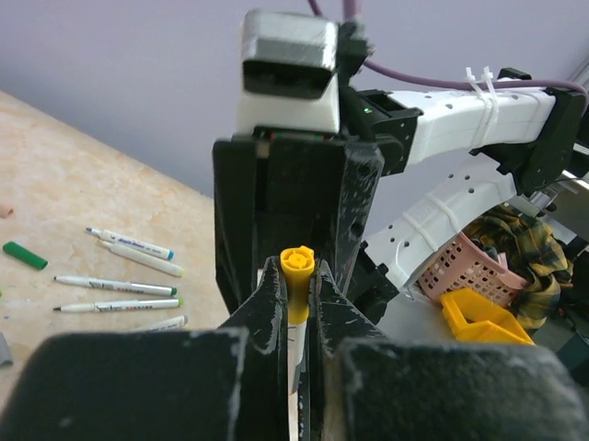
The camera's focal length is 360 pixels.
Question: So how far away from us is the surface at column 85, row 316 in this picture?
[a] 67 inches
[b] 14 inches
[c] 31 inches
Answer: b

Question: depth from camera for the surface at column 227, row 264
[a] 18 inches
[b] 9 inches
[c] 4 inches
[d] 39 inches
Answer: b

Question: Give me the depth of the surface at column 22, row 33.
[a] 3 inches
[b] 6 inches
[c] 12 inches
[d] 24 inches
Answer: d

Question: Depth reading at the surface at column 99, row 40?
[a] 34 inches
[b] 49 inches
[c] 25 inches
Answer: c

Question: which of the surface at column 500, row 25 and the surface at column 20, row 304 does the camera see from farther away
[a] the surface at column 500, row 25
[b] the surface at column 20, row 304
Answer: a

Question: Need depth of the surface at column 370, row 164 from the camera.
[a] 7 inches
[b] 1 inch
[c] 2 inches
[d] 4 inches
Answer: a

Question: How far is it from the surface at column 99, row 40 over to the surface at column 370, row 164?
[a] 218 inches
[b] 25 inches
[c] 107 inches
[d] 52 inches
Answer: b

